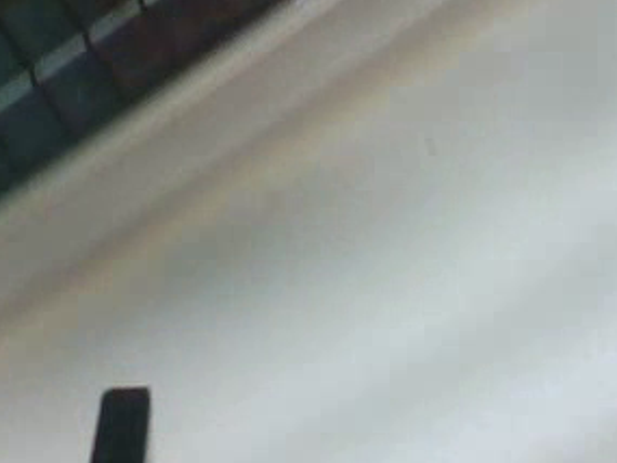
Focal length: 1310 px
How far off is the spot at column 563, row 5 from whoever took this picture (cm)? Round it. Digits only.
48
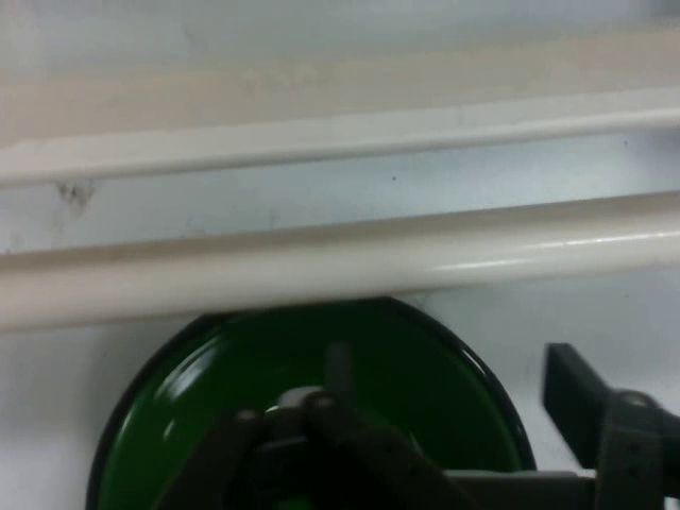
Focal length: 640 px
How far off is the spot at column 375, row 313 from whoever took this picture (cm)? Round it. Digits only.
26
